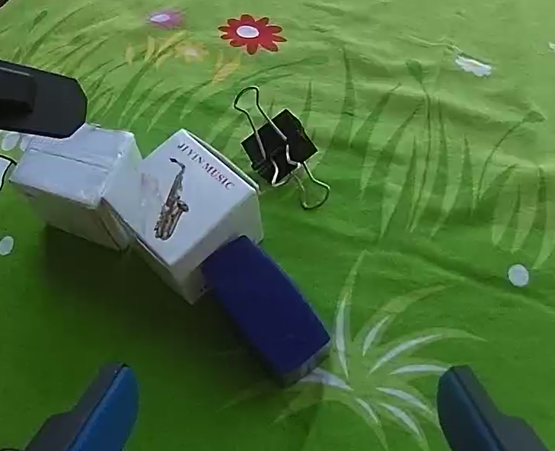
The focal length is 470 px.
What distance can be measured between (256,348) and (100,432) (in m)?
0.07

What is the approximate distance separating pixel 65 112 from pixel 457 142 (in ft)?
0.56

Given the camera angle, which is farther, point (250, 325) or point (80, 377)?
point (80, 377)

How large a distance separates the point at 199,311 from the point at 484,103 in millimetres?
175

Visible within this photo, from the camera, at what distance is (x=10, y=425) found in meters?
0.16

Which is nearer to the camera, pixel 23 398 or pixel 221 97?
pixel 23 398

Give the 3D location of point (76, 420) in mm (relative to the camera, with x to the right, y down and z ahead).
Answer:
(-43, 41, 87)

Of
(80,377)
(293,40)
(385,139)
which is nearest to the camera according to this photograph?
(80,377)

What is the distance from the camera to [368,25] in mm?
254

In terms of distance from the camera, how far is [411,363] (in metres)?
0.17

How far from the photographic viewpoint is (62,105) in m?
0.13

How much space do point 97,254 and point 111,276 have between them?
0.51 inches

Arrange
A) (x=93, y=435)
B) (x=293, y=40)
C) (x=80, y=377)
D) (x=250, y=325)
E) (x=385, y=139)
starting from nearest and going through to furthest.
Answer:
(x=93, y=435), (x=250, y=325), (x=80, y=377), (x=385, y=139), (x=293, y=40)

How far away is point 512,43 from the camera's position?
247mm

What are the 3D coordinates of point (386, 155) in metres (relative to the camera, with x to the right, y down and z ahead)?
(0.049, -0.032, 0.208)

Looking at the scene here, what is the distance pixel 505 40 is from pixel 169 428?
27.6 cm

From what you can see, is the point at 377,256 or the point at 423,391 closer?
the point at 423,391

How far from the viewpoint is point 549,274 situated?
0.585 ft

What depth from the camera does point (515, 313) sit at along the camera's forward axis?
17.2 centimetres

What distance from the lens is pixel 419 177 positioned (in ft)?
0.66

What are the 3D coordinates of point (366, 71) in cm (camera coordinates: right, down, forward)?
(4.6, -8.1, 23.5)

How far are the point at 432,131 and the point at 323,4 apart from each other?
113 millimetres

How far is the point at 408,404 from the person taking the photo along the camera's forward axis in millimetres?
159
